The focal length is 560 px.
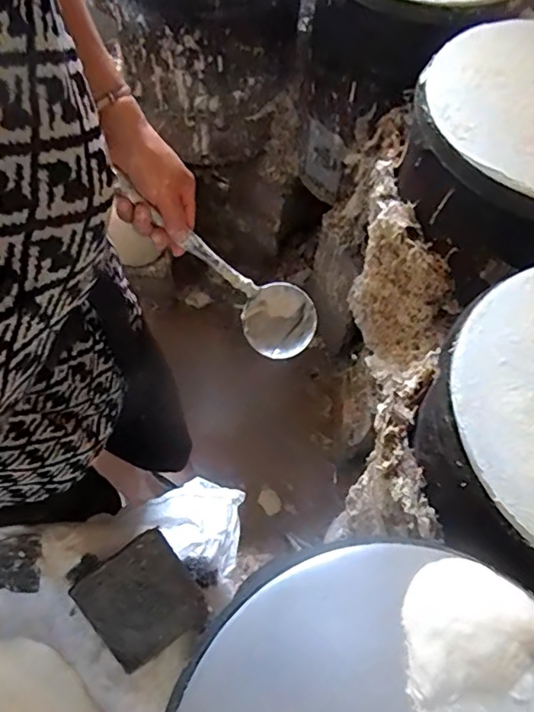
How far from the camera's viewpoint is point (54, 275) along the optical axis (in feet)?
1.004

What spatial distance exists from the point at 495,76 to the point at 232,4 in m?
0.532

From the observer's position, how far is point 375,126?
1.106 meters

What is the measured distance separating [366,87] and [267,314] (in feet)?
2.040

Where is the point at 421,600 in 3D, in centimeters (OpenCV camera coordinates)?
(12.8, 20.3, 46.0)

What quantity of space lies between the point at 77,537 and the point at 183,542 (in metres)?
0.141

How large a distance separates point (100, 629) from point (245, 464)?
814mm

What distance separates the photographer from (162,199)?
55.9 centimetres

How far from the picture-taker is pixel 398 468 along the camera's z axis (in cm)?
70.7

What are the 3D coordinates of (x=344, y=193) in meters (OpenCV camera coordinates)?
(0.171, -0.356, 1.243)

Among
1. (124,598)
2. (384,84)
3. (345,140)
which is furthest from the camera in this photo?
(345,140)

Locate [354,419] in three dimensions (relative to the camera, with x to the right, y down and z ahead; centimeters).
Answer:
(19.8, 14.5, 126.0)

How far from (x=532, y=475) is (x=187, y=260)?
4.367 feet

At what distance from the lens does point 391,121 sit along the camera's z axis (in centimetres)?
105.7

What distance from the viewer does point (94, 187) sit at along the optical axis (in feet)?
1.023

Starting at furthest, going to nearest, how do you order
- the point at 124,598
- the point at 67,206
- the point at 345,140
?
the point at 345,140 → the point at 124,598 → the point at 67,206

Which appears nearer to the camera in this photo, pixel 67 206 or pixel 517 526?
pixel 67 206

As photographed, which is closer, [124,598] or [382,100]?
[124,598]

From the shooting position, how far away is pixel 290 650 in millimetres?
462

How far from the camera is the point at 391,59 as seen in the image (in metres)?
1.033

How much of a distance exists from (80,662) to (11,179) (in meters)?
0.611

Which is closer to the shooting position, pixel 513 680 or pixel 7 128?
pixel 7 128

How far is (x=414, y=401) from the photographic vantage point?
74.8 cm
